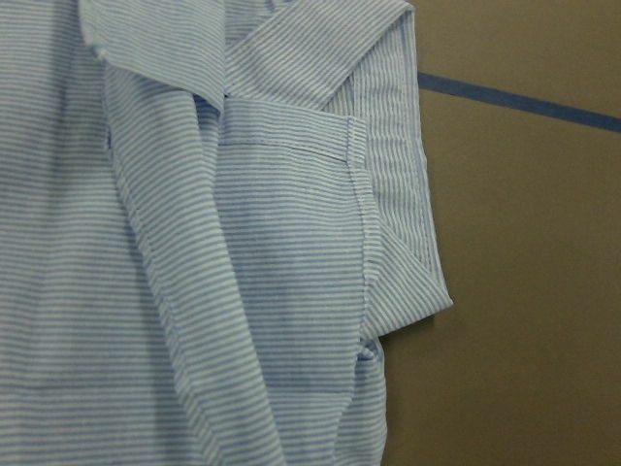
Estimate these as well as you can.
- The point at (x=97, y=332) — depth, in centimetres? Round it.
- 17 centimetres
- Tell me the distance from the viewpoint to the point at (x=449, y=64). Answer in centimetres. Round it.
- 25 centimetres
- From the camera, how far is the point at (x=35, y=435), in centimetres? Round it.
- 15 centimetres
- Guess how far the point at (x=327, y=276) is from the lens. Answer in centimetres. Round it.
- 19 centimetres
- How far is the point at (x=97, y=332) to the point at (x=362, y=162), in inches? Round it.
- 5 inches
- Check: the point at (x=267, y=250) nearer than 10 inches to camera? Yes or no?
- yes
